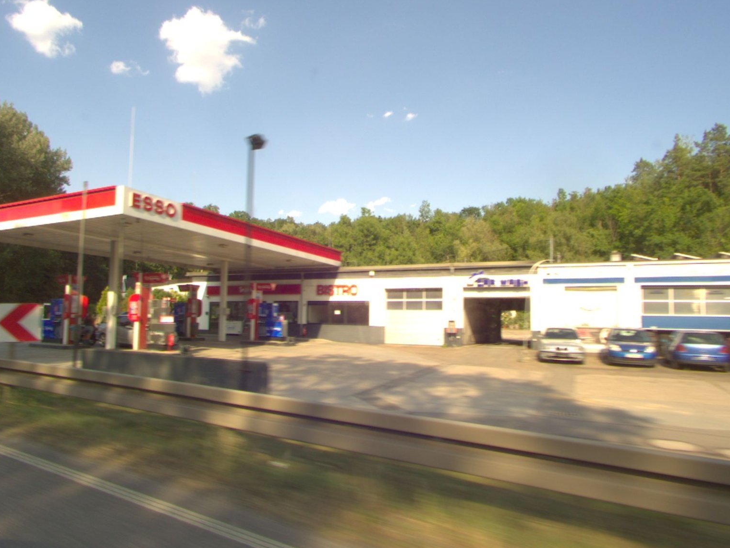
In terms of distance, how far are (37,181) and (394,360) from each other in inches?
2880

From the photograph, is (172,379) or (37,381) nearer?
(37,381)

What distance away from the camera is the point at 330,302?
95.7ft

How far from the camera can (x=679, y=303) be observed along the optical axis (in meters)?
21.8

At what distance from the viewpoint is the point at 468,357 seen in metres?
21.4

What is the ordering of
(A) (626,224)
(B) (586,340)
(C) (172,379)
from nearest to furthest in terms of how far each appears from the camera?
(C) (172,379), (B) (586,340), (A) (626,224)

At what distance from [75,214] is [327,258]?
45.1ft

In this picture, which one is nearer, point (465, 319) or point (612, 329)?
point (612, 329)

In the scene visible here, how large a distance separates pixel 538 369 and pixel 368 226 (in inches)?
2202

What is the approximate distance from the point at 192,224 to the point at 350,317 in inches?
500

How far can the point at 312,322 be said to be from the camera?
30648 mm

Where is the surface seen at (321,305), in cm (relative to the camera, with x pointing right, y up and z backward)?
(-273, -190, -2938)

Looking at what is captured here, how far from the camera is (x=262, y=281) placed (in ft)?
103

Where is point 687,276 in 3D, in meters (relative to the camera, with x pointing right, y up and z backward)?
(14.55, -0.10, -21.54)

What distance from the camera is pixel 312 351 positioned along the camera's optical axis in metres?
22.4

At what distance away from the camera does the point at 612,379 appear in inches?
608

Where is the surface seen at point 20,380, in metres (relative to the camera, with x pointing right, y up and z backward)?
(-4.38, -1.30, -5.88)

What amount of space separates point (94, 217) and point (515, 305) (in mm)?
25178

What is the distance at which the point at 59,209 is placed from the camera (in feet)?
55.1

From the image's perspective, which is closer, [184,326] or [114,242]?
[114,242]

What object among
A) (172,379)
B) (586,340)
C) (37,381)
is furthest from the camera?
(586,340)

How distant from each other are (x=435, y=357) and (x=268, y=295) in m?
14.2

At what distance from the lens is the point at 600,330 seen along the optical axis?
2279 centimetres
